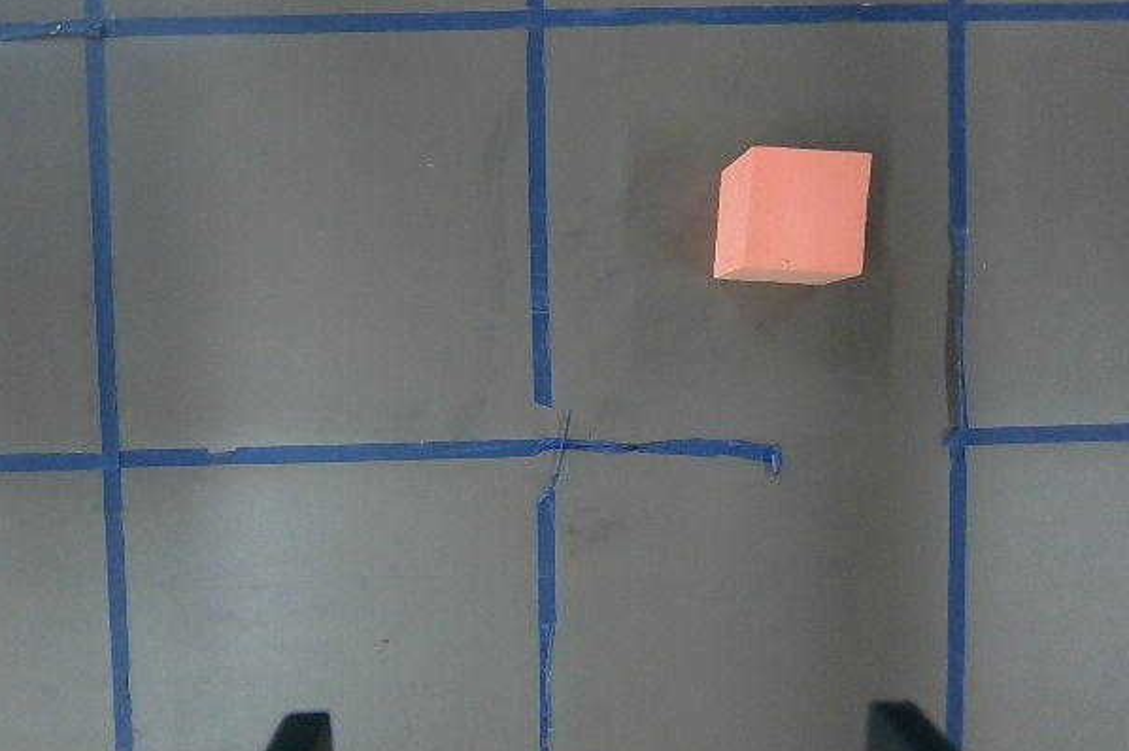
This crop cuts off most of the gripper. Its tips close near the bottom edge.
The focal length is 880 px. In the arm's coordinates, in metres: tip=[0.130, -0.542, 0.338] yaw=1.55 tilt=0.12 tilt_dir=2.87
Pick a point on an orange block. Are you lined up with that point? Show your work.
Orange block: at (791, 202)
Going straight down, the gripper lands at: (539, 518)
Gap right in the picture ≈ 0.126 m
Gap up in the picture ≈ 0.161 m
Picture right, in the arm's axes = (cos(yaw), sin(yaw)) = (cos(1.55), sin(1.55)) = (0.021, 1.000)
Picture up, in the arm's axes = (-sin(yaw), cos(yaw)) = (-1.000, 0.021)
Move = gap right * picture right + gap up * picture up = 0.126 * (0.021, 1.000) + 0.161 * (-1.000, 0.021) = (-0.158, 0.129) m
Target = tip + move = (0.130, -0.542) + (-0.158, 0.129) = (-0.028, -0.413) m
Length of the move = sqrt((-0.158)^2 + 0.129^2) = 0.204 m
Lined up (within 0.02 m)? 0.204 >= 0.02, so no
